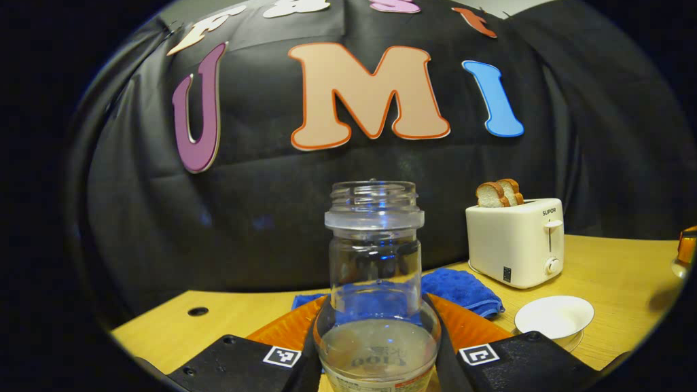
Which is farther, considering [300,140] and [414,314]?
[300,140]

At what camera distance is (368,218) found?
0.084m

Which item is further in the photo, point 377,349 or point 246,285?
point 246,285

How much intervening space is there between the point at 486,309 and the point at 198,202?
0.572 m

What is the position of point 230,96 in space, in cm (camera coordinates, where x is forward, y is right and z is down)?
(38.8, -27.3, -25.1)

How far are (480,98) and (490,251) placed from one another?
427 millimetres

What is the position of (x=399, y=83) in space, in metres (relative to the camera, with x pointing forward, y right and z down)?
(0.409, 0.103, -0.283)

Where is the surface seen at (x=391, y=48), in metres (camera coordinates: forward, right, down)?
(0.413, 0.089, -0.416)

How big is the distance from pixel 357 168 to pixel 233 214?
0.899ft

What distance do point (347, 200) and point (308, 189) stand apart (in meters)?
0.321

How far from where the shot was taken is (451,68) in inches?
17.02

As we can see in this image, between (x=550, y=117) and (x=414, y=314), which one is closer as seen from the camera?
(x=414, y=314)

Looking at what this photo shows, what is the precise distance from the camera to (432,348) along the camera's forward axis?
7.0cm

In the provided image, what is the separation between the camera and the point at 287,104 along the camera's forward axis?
0.400 metres

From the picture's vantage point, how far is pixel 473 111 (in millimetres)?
432

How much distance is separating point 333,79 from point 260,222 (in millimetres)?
365

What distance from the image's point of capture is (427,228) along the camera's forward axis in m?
0.421

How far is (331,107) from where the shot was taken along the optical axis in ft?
1.313

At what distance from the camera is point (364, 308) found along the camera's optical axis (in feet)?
0.276

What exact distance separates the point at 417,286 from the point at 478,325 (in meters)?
0.043

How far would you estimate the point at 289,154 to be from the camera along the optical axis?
401 mm
